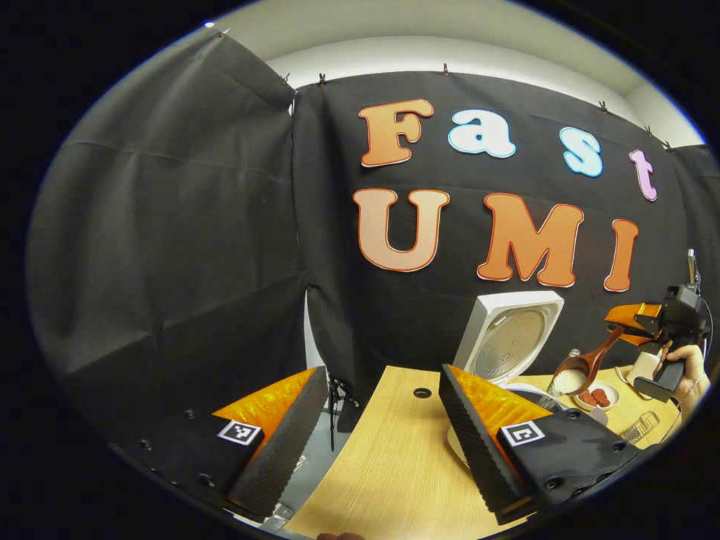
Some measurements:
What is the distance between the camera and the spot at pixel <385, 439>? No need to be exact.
432 mm
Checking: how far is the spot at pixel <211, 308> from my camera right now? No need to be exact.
489 mm
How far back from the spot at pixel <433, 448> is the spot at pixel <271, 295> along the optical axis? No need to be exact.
336 mm
